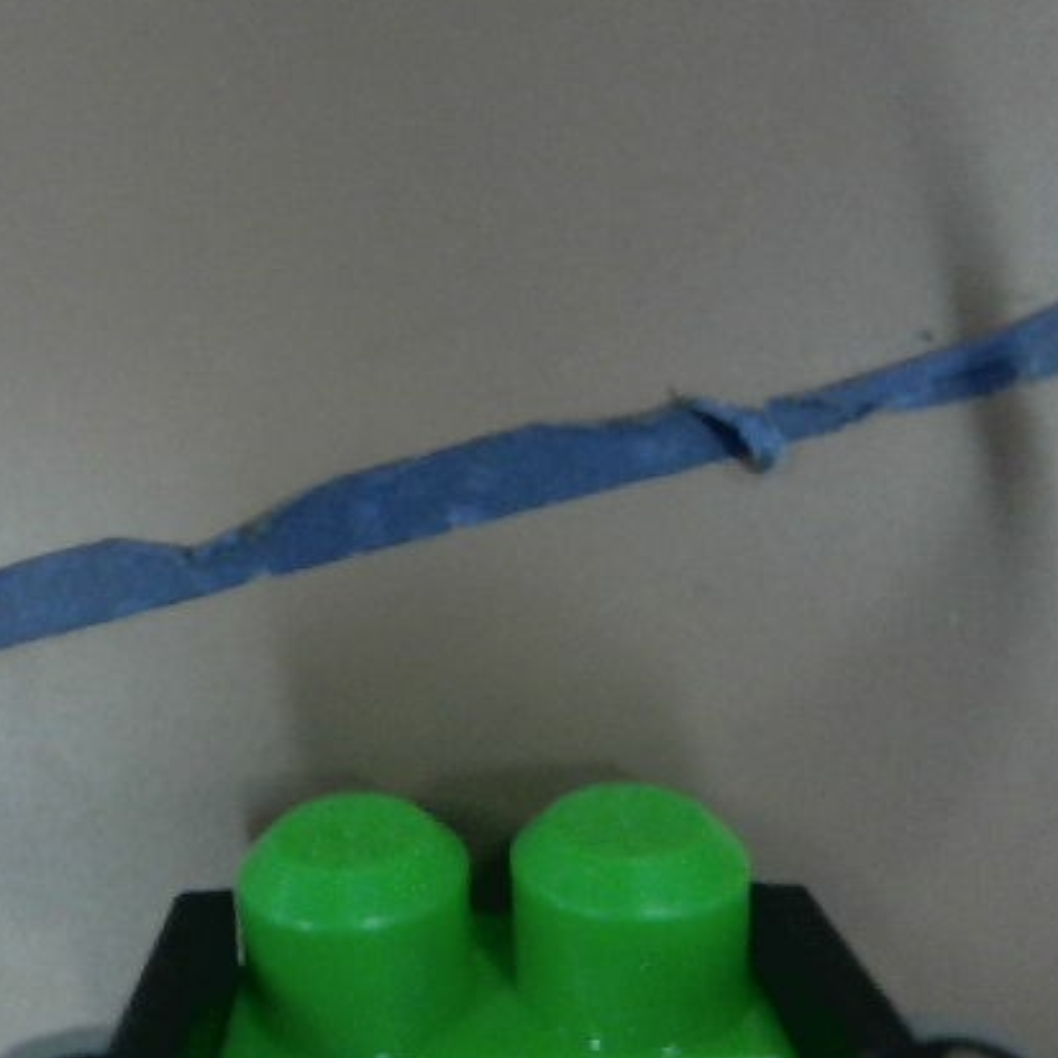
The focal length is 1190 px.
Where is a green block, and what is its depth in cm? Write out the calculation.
Location: (603, 1008)
Edge pixels: (244, 956), (744, 956)
Span in the image = 744 - 244 = 500 px
Physical span: about 5.4 cm
Depth = focal length * physical span / span in the image = 1190 * 5.4 / 500 = 12.9 cm
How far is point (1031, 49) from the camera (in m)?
0.128
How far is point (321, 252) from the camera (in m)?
0.137
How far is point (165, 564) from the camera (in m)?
0.147
